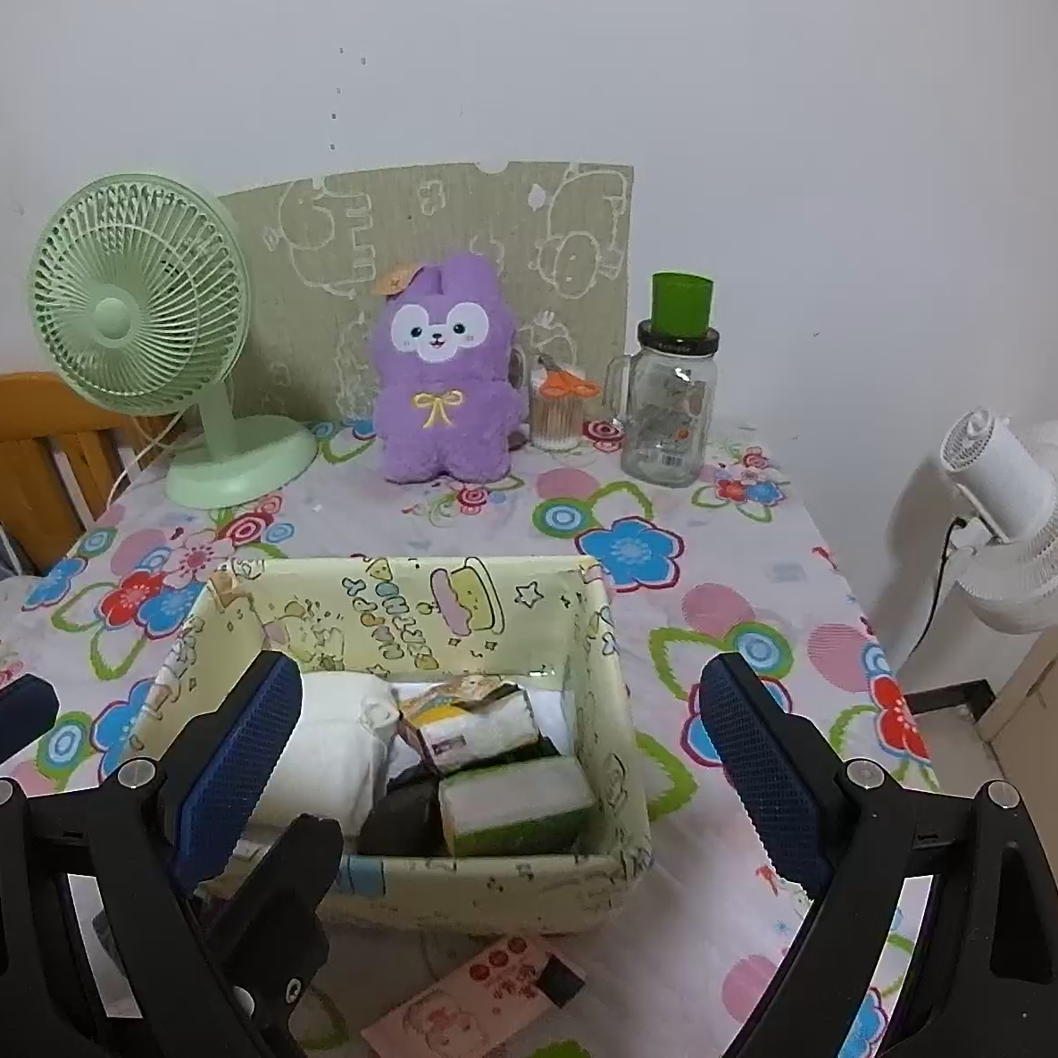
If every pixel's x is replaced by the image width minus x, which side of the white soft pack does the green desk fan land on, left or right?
right
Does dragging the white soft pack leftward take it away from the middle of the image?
yes
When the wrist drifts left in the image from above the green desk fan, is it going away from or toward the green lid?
away from
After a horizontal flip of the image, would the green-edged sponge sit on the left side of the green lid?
no
